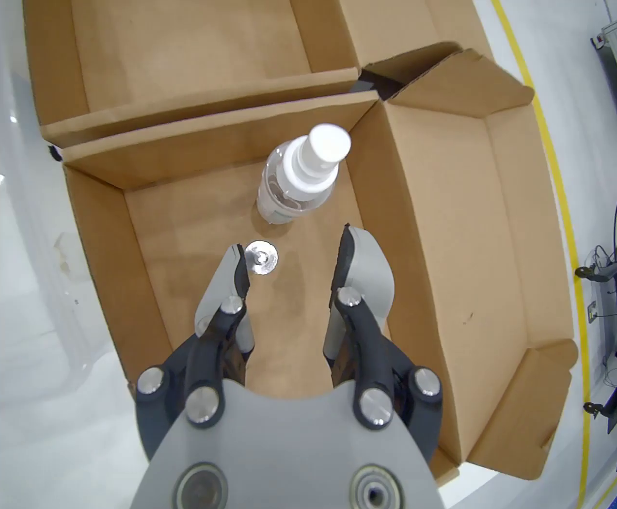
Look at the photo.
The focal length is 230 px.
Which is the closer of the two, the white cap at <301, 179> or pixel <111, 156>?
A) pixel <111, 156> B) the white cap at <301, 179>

B

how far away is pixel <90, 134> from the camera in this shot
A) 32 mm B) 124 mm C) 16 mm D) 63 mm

B

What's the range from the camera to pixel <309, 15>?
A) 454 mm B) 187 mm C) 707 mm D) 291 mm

B

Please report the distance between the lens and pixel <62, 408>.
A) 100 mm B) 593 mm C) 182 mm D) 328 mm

C

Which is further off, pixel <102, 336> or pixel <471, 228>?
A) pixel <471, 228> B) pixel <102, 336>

A

